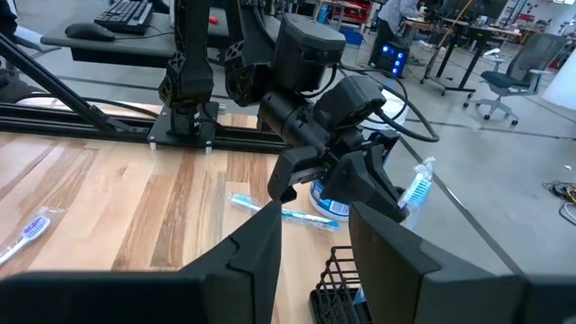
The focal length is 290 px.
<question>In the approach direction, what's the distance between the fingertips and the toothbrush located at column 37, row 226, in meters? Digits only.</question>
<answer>0.222</answer>
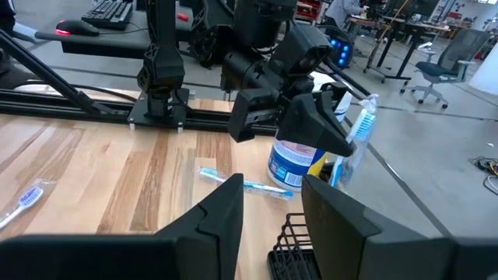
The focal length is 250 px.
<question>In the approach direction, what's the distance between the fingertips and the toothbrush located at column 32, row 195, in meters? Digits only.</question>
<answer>0.222</answer>
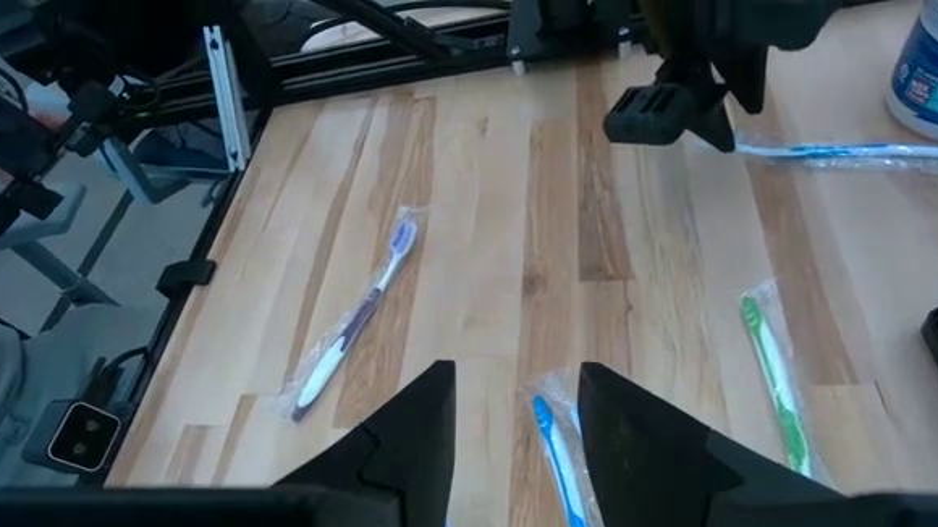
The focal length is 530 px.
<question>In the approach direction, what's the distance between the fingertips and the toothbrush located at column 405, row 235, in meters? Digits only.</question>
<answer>0.337</answer>
